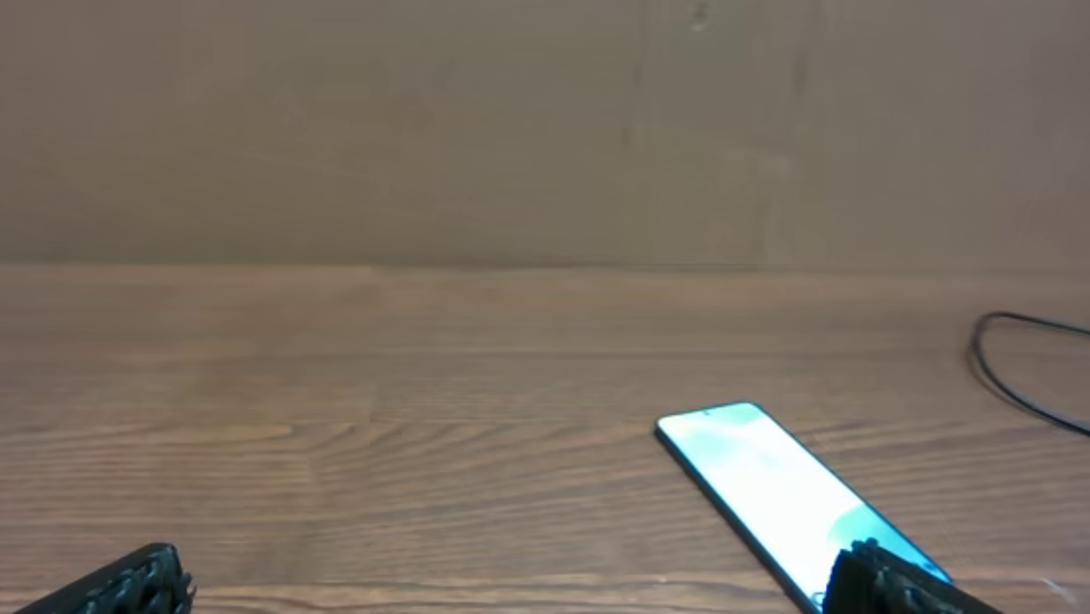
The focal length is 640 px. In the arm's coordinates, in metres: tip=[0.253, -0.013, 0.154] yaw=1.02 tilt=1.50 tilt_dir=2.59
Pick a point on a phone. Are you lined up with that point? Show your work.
Phone: at (795, 510)
Going straight down, the gripper lands: below the picture
Error right in the picture ~ 0.166 m
Error up in the picture ~ 0.184 m
Picture right, in the arm's axes = (cos(yaw), sin(yaw)) = (cos(1.02), sin(1.02)) = (0.523, 0.852)
Picture up, in the arm's axes = (-sin(yaw), cos(yaw)) = (-0.852, 0.523)
Move = error right * picture right + error up * picture up = 0.166 * (0.523, 0.852) + 0.184 * (-0.852, 0.523) = (-0.070, 0.238) m
New position = tip + move = (0.253, -0.013) + (-0.070, 0.238) = (0.183, 0.225) m
Distance to move = sqrt((-0.070)**2 + 0.238**2) = 0.248 m
Lined up (within 0.02 m)? 0.248 >= 0.02, so no
